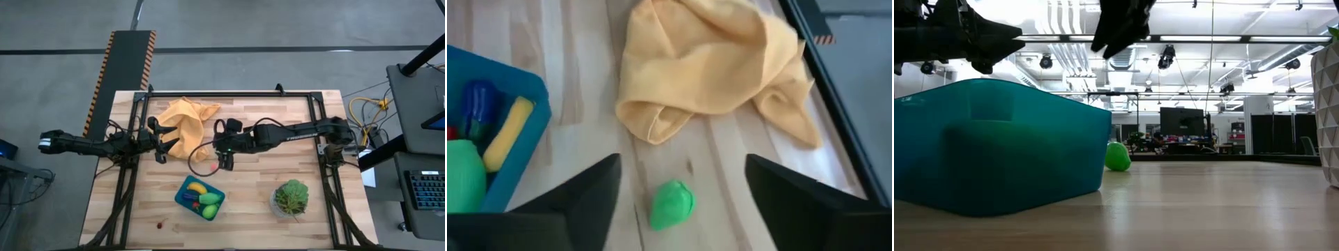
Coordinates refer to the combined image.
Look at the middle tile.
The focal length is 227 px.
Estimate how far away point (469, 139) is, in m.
0.245
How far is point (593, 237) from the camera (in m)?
0.074
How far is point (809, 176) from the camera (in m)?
0.351
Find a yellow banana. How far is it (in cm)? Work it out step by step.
Location: (509, 132)
Opposite edges: (486, 170), (527, 99)
Size in the image = sqrt((527 - 486)^2 + (170 - 99)^2) = 82 px
Physical size ≈ 8.8 cm
Distance = focal length * physical size / size in the image = 227 * 8.8 / 82 = 24.4 cm
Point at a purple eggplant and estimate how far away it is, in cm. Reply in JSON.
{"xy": [478, 104], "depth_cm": 24.8}
